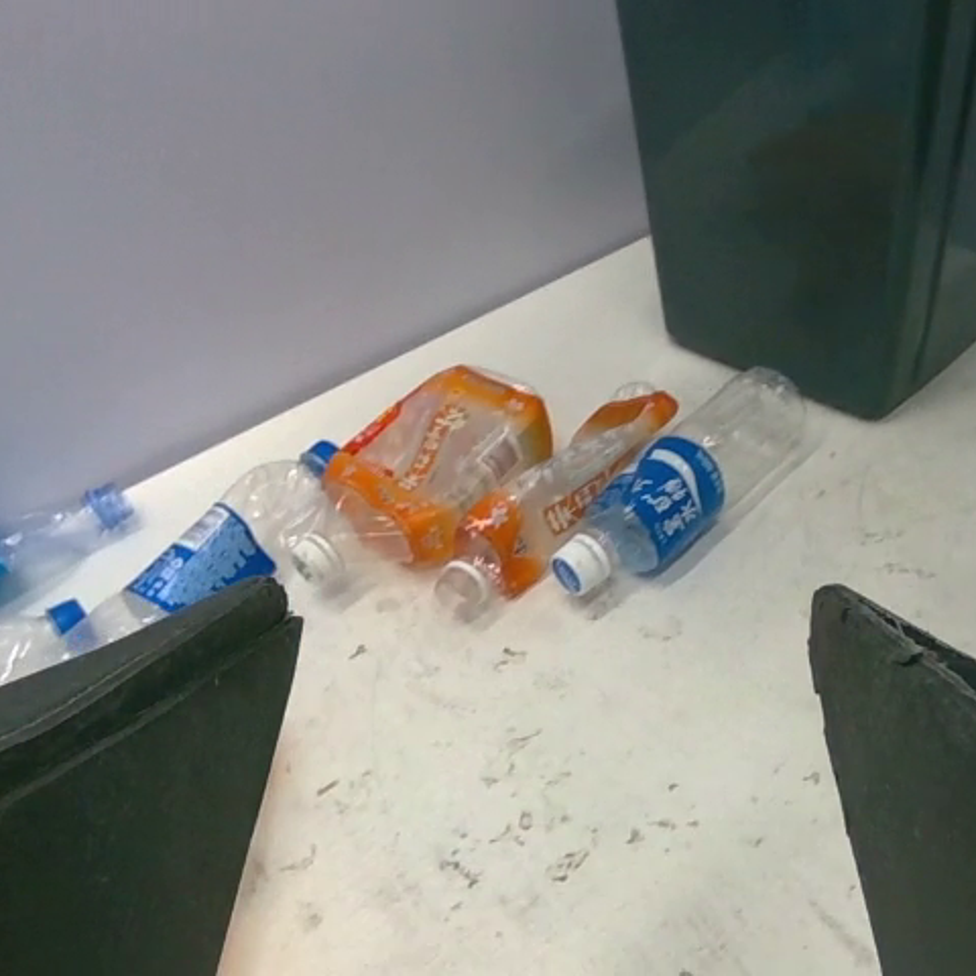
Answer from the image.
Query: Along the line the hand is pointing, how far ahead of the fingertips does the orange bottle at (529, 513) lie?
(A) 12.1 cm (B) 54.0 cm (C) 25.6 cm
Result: C
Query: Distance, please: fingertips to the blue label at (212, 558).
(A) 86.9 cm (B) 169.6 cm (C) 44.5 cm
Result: C
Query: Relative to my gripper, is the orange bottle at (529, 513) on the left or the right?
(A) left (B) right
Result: A
